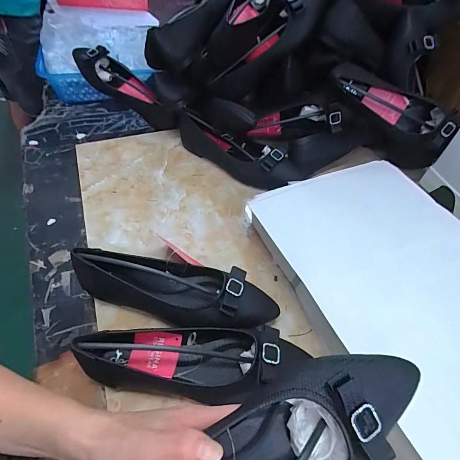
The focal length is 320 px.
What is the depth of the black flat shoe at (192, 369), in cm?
35.6
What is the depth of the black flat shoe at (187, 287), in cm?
41.0
